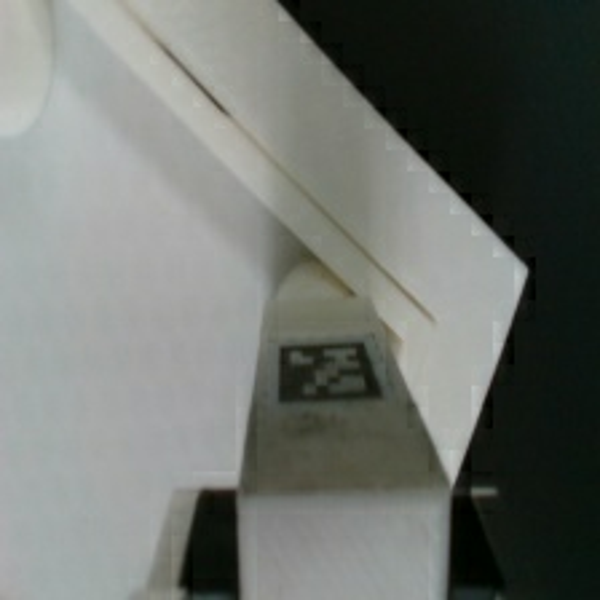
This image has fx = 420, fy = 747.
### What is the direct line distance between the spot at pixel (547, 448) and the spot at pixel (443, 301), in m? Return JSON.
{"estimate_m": 0.070}

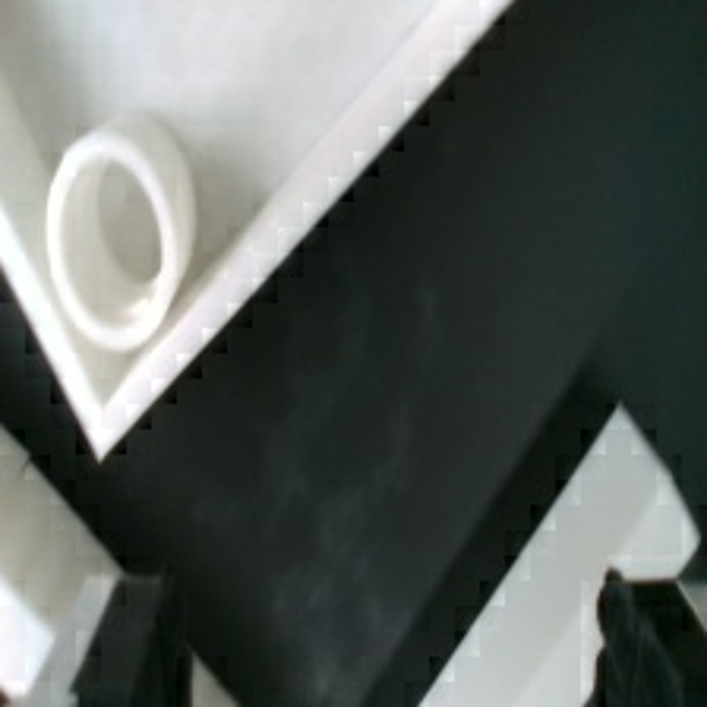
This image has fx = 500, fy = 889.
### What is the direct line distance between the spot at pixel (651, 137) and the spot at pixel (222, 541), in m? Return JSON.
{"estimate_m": 0.169}

